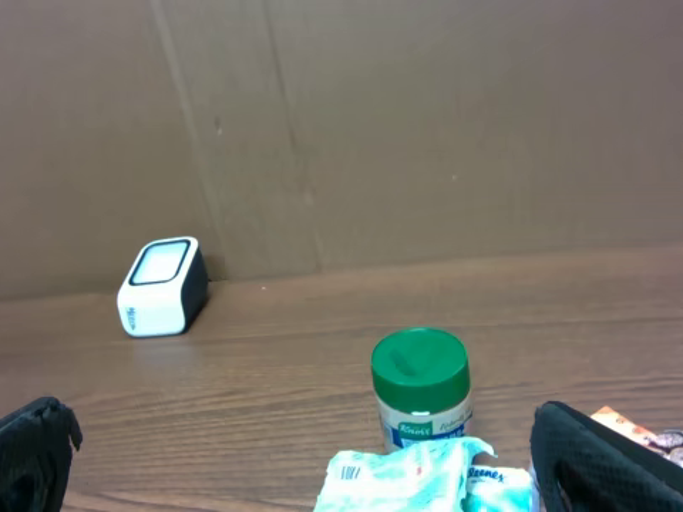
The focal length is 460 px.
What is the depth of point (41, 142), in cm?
69.0
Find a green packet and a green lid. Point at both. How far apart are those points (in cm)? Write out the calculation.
Green packet: at (424, 477), depth ~ 27.4 cm
Green lid: at (421, 376), depth ~ 29.5 cm
Offset across the image ~ 5.5 cm
Depth offset = 29.5 - 27.4 = 2.1 cm
Distance = sqrt(offset across the image**2 + depth offset**2) = sqrt(5.5**2 + 2.1**2) = 5.9 cm
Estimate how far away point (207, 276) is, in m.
0.66
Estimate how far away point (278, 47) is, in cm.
55.9
